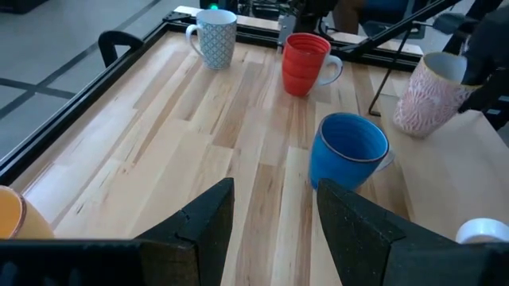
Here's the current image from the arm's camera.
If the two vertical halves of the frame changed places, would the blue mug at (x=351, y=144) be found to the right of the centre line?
no
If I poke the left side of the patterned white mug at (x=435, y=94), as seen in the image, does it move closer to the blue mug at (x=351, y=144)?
no
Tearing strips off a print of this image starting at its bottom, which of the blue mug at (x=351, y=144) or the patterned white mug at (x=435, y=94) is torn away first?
the blue mug
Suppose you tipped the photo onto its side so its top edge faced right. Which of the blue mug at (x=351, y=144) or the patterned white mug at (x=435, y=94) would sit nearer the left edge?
the blue mug
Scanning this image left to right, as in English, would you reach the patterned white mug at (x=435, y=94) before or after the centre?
after
